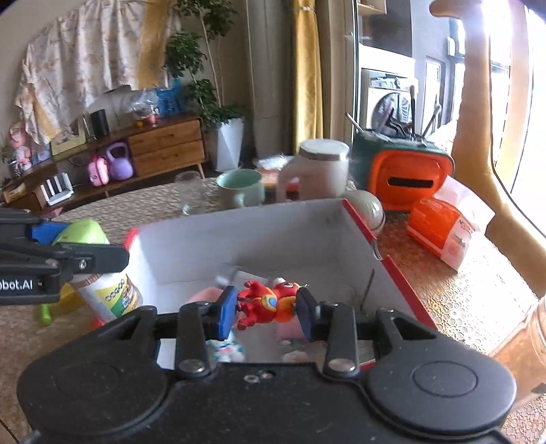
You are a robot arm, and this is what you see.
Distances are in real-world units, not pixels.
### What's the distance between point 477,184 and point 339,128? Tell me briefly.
~1.11 meters

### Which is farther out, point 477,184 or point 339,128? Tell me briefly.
Point 339,128 is further.

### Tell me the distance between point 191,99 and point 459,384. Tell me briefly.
It comes to 1.95 meters.

